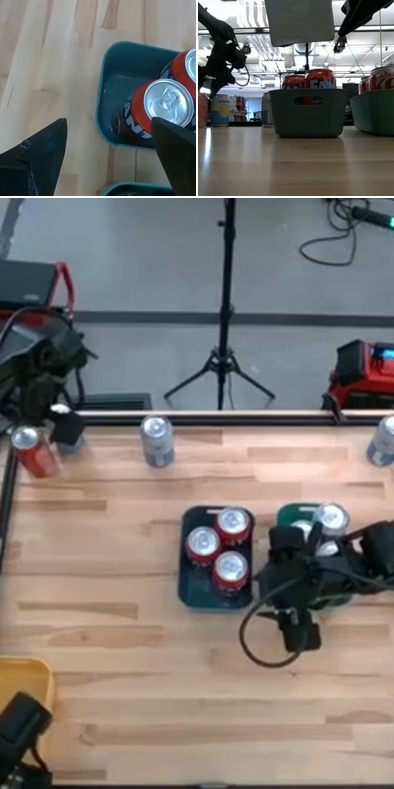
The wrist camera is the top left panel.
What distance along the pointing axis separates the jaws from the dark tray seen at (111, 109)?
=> Approximately 17.3 cm.
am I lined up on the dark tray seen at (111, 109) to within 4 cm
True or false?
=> False.
